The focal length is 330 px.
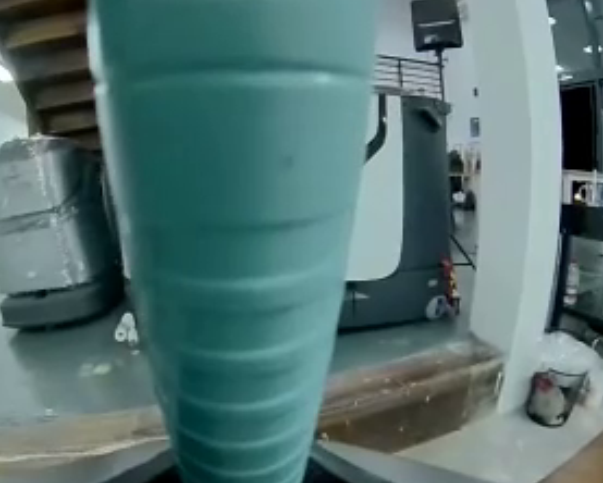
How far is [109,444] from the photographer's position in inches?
28.38

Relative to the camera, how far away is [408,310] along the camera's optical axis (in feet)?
4.69

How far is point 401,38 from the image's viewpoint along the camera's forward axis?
22.272 feet

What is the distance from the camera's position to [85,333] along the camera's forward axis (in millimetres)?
1409

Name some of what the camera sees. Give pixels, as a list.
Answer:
- ribbed teal handle (220, 172)

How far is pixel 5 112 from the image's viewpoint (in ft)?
10.68

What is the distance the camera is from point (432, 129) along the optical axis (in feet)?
4.57

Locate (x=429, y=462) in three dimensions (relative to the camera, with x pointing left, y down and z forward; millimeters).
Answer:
(-480, 767, 1000)

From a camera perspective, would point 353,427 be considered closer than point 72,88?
Yes

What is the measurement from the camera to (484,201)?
126.2cm

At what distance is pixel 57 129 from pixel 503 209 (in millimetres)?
2912

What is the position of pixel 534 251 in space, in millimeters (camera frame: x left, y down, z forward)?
(-850, 20, 1100)

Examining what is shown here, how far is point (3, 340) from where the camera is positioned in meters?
1.30

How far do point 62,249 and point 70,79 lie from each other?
134.2 cm

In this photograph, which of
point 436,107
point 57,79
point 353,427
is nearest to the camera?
point 353,427

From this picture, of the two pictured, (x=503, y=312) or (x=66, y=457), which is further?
(x=503, y=312)

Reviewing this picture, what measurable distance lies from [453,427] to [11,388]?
1.75 meters

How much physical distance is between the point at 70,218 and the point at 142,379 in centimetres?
102.0
